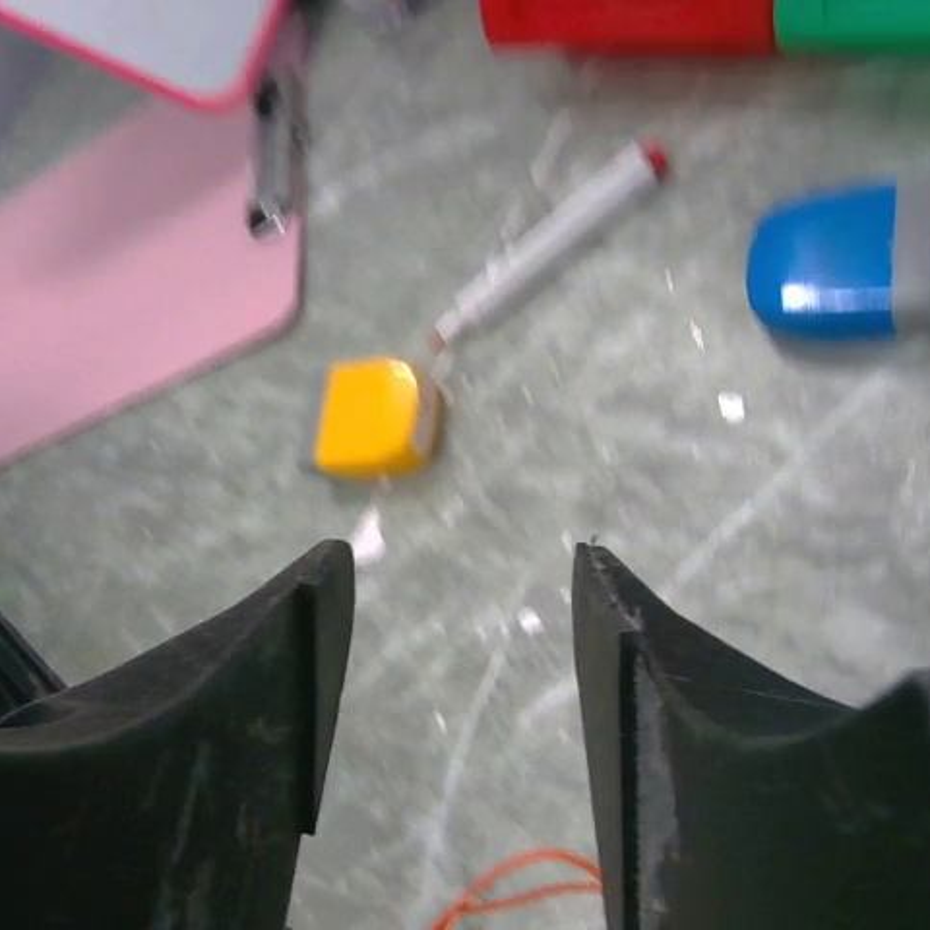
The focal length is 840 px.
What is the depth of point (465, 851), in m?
0.266
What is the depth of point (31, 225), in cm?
56.0
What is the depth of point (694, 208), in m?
0.295
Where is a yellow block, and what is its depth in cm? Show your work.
Position in the image: (384, 402)
Endpoints: (369, 479), (389, 358)
Apparent span = √((389 - 369)² + (479 - 358)²) = 123 px
Actual span ≈ 4.6 cm
Distance from the camera = focal length × actual span / apparent span = 840 × 4.6 / 123 = 31.4 cm
